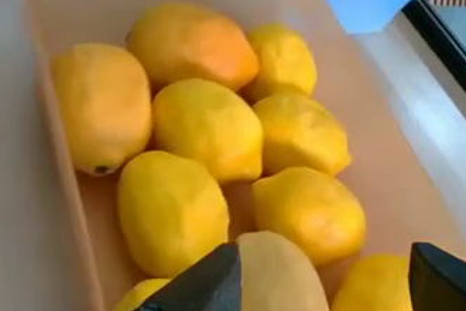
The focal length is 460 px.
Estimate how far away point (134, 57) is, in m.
0.266
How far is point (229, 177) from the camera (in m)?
0.247
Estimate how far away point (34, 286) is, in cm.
20.9
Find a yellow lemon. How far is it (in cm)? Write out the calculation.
Pixel: (206, 122)
Edge pixels: (155, 96), (260, 156)
Size in pixels = sqrt((260 - 155)^2 + (156 - 96)^2) = 121 px
Actual size: about 6.5 cm
Distance from the camera = focal length * actual size / size in pixels = 460 * 6.5 / 121 = 24.7 cm
